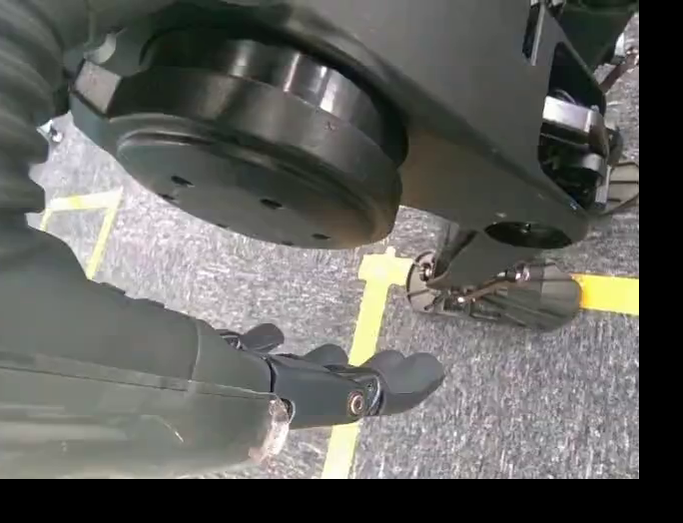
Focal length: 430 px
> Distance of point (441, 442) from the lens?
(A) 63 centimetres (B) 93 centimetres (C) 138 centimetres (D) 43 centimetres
(D)
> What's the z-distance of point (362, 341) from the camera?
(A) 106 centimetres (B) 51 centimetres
(B)
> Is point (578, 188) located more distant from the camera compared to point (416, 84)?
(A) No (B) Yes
(B)
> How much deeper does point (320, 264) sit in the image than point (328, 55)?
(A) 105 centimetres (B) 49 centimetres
(B)
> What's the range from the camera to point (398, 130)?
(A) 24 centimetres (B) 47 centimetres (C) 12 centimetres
(C)
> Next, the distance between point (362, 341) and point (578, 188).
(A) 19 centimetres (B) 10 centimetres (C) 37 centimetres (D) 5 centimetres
(C)
